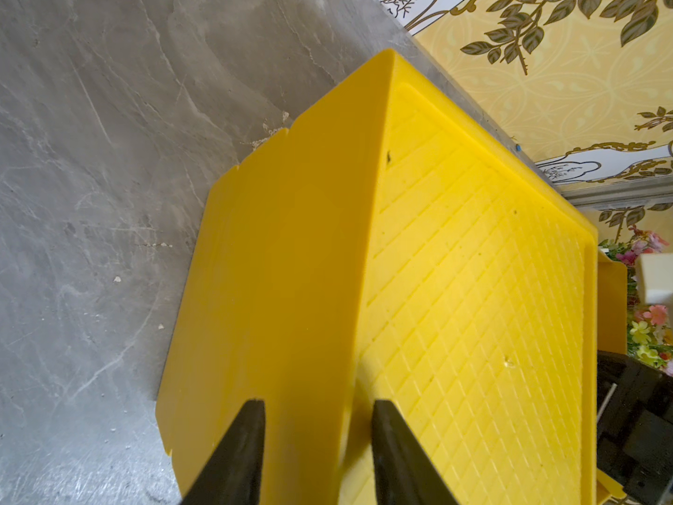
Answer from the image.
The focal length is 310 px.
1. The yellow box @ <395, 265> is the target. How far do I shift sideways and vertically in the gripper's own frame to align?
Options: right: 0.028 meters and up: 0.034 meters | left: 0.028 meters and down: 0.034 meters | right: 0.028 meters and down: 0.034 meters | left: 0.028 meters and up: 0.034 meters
right: 0.028 meters and up: 0.034 meters
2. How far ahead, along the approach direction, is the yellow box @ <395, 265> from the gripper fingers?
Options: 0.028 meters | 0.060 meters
0.028 meters
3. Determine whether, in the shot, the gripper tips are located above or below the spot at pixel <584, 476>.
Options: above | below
above
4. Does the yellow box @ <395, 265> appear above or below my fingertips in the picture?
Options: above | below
above
